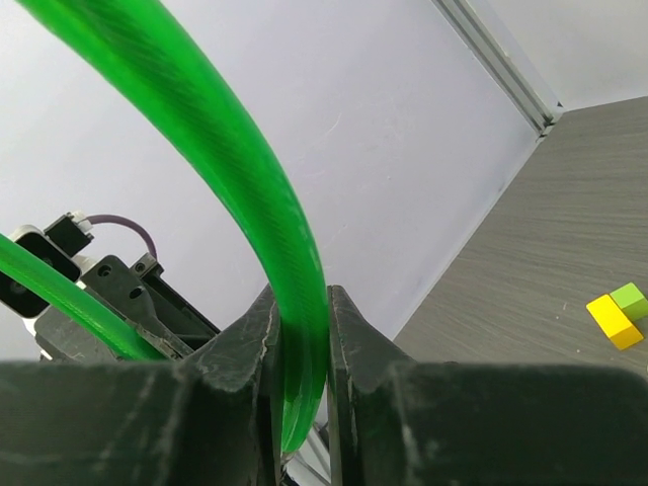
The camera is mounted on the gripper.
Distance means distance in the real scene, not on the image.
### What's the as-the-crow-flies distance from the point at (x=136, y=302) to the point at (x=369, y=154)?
60.1 cm

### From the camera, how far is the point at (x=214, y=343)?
9.2 cm

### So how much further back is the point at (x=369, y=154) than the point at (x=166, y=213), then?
10.0 cm

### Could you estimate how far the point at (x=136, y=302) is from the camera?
22.3 cm

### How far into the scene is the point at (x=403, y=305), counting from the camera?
82.7 cm

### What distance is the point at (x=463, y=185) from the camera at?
84.0 cm

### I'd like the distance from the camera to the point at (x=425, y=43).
77.7 cm

